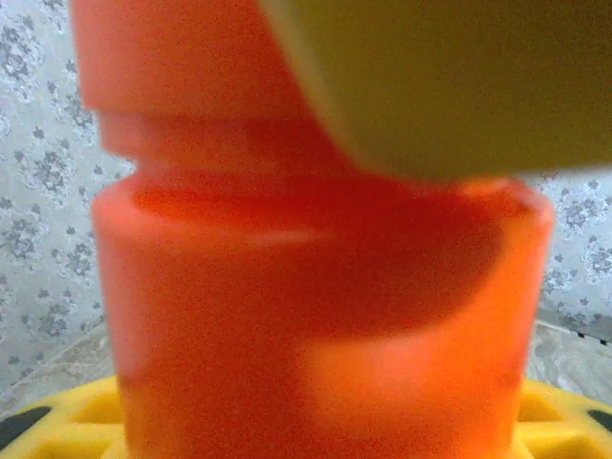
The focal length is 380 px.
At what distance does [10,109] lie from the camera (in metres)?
0.396

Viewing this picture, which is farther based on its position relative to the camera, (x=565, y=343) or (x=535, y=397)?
(x=565, y=343)

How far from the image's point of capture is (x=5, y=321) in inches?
17.56

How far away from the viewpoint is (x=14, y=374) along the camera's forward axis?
0.471m

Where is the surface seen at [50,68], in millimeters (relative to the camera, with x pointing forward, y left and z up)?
(420, 295, 183)

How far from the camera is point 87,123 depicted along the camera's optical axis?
0.477 metres

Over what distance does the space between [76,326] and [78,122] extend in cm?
28.6

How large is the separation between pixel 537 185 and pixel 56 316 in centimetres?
71.8

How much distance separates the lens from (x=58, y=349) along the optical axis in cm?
51.1

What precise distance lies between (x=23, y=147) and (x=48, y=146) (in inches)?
1.06

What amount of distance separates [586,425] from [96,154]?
1.855 feet

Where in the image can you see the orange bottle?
(316, 316)

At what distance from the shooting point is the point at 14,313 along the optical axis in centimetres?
45.4

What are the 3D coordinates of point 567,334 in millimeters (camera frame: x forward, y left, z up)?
(568, -393, -159)

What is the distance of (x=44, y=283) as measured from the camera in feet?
1.565

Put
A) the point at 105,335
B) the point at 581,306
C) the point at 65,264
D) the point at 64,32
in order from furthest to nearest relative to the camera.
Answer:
1. the point at 581,306
2. the point at 105,335
3. the point at 65,264
4. the point at 64,32

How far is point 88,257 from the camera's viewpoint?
1.725 feet

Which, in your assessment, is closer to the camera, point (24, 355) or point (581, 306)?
point (24, 355)
